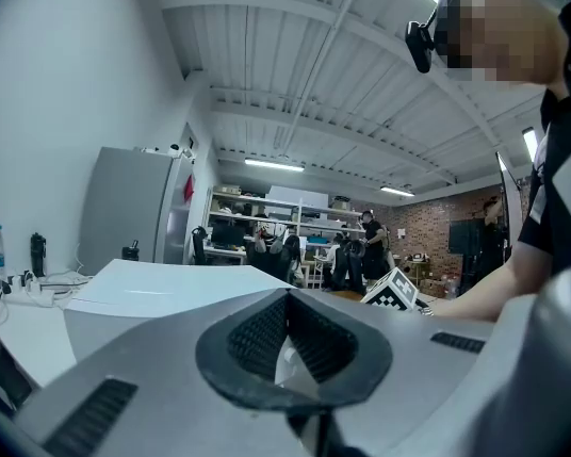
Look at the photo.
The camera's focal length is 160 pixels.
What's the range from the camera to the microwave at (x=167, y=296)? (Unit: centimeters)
25.4 centimeters.
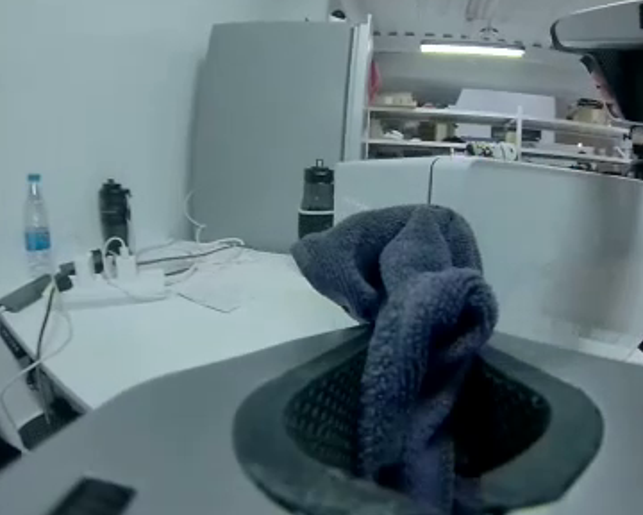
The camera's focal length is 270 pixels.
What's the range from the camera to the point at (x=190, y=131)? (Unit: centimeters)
93.7 centimeters.
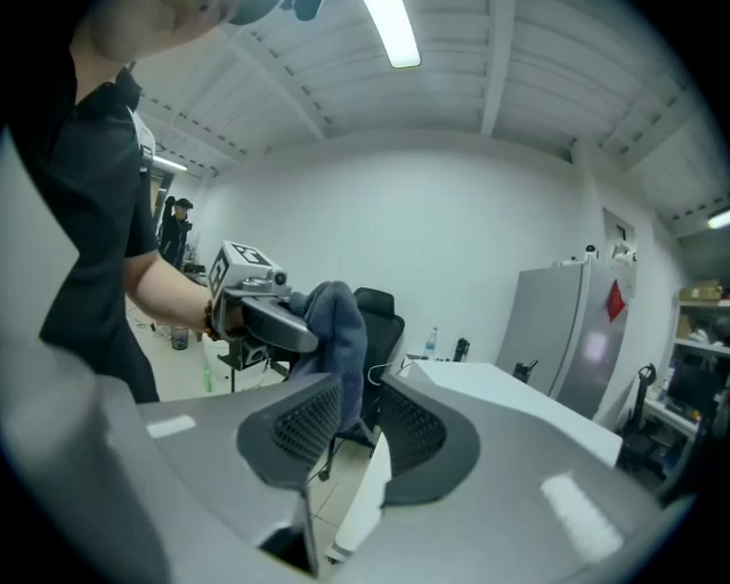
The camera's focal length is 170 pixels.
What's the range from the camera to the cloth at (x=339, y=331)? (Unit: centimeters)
14.0 centimeters.
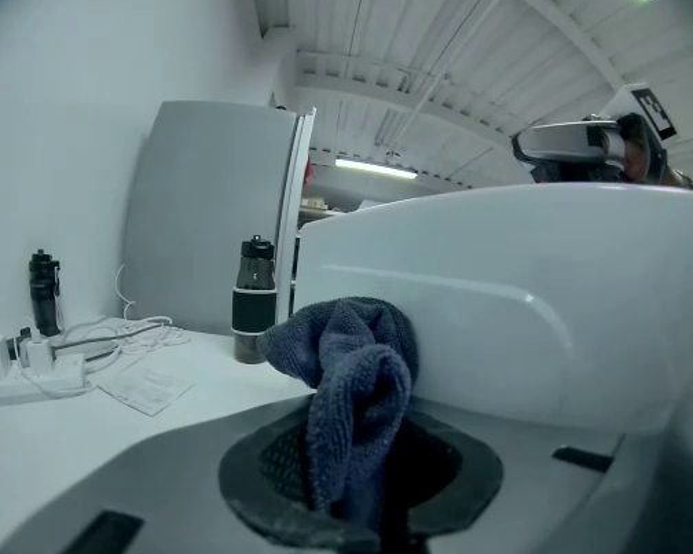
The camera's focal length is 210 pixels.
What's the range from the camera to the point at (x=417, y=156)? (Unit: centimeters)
294.4 centimeters.
